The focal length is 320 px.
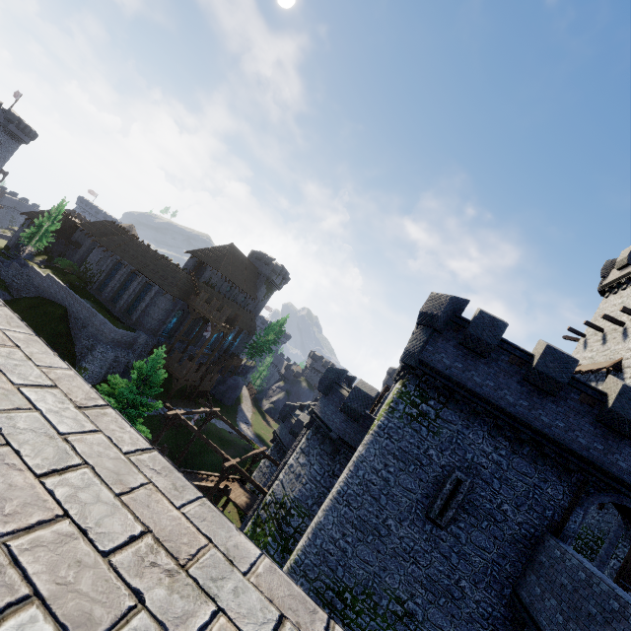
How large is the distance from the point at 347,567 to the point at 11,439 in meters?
17.0

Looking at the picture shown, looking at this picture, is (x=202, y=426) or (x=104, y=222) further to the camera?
(x=104, y=222)

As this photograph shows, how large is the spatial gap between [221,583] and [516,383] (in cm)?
1600

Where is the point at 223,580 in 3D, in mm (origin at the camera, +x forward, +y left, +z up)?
(1167, 341, -979)

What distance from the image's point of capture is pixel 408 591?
43.9ft

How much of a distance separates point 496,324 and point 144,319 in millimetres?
38788

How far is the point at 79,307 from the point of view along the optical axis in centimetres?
3619

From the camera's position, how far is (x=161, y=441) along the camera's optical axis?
3228cm

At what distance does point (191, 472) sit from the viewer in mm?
27766

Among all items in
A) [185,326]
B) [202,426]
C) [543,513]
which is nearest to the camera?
[543,513]

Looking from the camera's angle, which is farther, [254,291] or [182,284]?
[254,291]

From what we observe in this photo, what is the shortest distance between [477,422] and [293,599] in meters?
15.5

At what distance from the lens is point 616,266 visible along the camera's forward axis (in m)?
26.2

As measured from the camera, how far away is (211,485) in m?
24.3

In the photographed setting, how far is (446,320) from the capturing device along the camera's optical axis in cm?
1512

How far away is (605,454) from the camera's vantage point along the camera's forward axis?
12758 millimetres

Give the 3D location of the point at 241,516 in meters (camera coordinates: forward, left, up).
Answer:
(31.25, 7.37, -19.87)

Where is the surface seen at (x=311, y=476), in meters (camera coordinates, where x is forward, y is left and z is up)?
(19.44, 0.27, -9.93)

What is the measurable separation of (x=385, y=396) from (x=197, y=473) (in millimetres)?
17889

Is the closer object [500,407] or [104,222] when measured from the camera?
[500,407]

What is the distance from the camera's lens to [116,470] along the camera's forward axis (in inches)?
53.0

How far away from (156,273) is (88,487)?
44.8 m

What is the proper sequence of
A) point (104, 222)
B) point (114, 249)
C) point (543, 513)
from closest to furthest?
point (543, 513)
point (114, 249)
point (104, 222)
